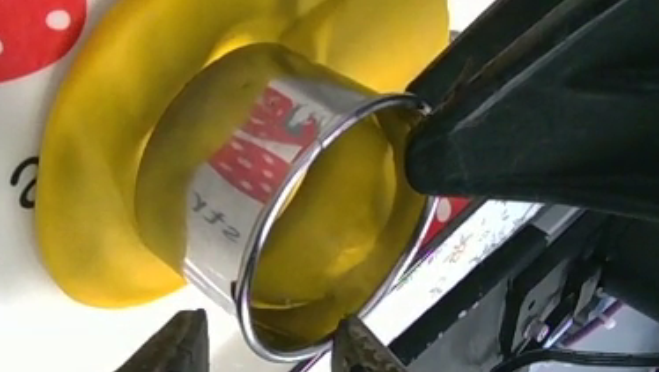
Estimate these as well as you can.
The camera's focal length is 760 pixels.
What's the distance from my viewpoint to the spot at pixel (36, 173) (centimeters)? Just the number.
14

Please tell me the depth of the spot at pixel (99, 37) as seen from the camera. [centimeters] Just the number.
13

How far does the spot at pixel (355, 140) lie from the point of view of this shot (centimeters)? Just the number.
17

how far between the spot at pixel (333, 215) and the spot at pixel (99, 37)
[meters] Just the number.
0.07

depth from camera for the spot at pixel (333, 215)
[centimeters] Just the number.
18

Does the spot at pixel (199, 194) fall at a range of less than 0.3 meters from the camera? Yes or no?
yes

